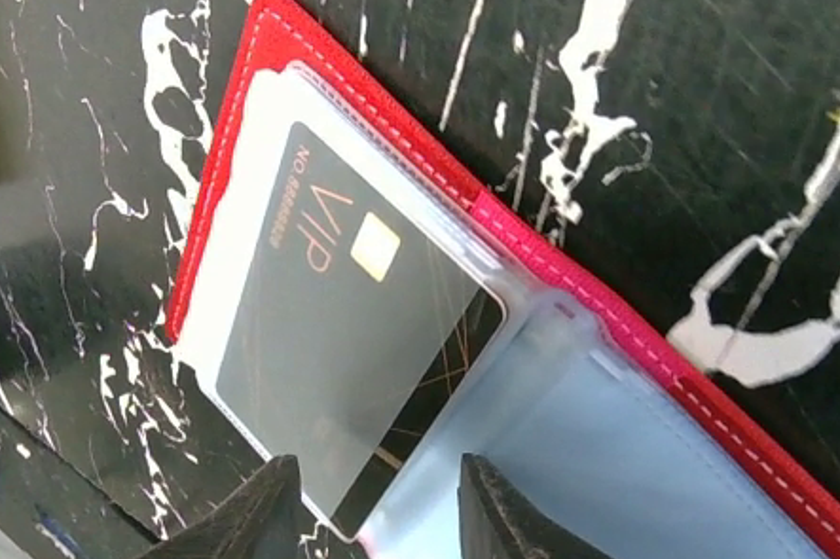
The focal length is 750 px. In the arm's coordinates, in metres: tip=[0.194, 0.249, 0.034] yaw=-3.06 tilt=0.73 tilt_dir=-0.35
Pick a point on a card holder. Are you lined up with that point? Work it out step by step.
Card holder: at (622, 442)
Where the gripper would land if lowered straight down: (403, 453)
Error right in the image ≈ 0.043 m
Error up in the image ≈ 0.023 m
Image right, in the arm's axes = (cos(yaw), sin(yaw)) = (cos(-3.06), sin(-3.06)) = (-0.997, -0.082)
Image up, in the arm's axes = (-sin(yaw), cos(yaw)) = (0.082, -0.997)
Move = error right · image right + error up · image up = 0.043 · (-0.997, -0.082) + 0.023 · (0.082, -0.997) = (-0.041, -0.026) m
New position = tip + move = (0.194, 0.249) + (-0.041, -0.026) = (0.153, 0.223) m
Length of the move = √((-0.041)² + (-0.026)²) = 0.049 m
Lined up (within 0.02 m)? 0.049 ≥ 0.02, so no
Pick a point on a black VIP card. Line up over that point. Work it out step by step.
Black VIP card: at (361, 324)
Where the gripper would land if lowered straight down: (403, 453)
Error right in the image ≈ -0.011 m
Error up in the image ≈ 0.027 m
Image right, in the arm's axes = (cos(yaw), sin(yaw)) = (cos(-3.06), sin(-3.06)) = (-0.997, -0.082)
Image up, in the arm's axes = (-sin(yaw), cos(yaw)) = (0.082, -0.997)
Move = error right · image right + error up · image up = -0.011 · (-0.997, -0.082) + 0.027 · (0.082, -0.997) = (0.013, -0.026) m
New position = tip + move = (0.194, 0.249) + (0.013, -0.026) = (0.207, 0.223) m
Length of the move = √(0.013² + (-0.026)²) = 0.029 m
Lined up before moving (within 0.02 m)? 0.029 ≥ 0.02, so no
